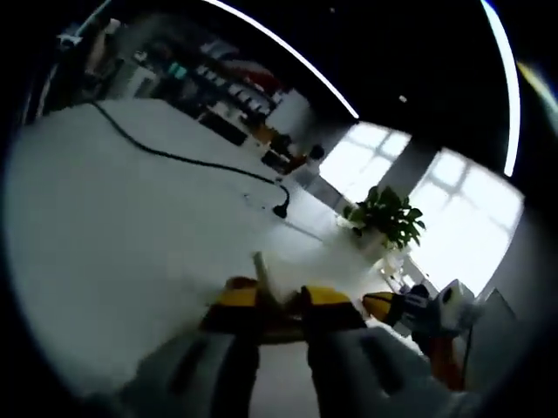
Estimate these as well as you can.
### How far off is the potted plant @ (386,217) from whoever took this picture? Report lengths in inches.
31.9

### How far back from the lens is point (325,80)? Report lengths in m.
2.937

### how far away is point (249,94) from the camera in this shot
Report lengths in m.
3.963

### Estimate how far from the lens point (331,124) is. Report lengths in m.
4.546

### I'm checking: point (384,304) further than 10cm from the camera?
Yep.

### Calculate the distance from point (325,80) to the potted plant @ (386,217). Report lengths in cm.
334.6

